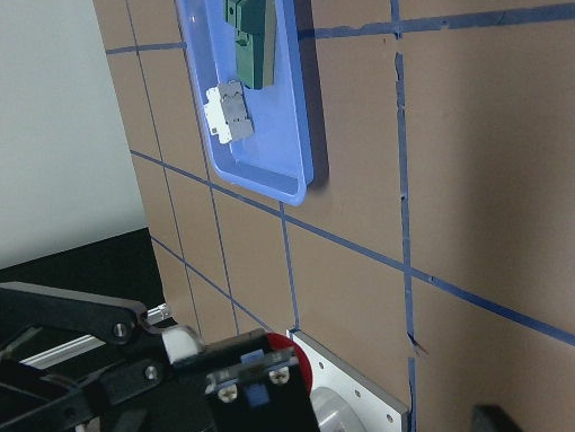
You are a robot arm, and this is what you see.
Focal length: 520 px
The distance between the lens and the surface at (x=557, y=87) is 36.4 centimetres.
The camera's distance to the surface at (x=374, y=141) comes out to 53.2 centimetres.
The range from the camera to the surface at (x=472, y=184) is 44.7 centimetres.
The depth at the surface at (x=264, y=311) is 90.0 centimetres.
The z-distance from the camera to the surface at (x=29, y=184) is 178.4 centimetres.
The straight-line distance between the surface at (x=374, y=141) and the surface at (x=264, y=311) is 45.7 centimetres.
Measured in 3D, the distance from the surface at (x=472, y=184) to the surface at (x=557, y=87) is 10.7 centimetres.
The actual distance between the surface at (x=302, y=142) and the surface at (x=29, y=184) is close to 149.1 centimetres.
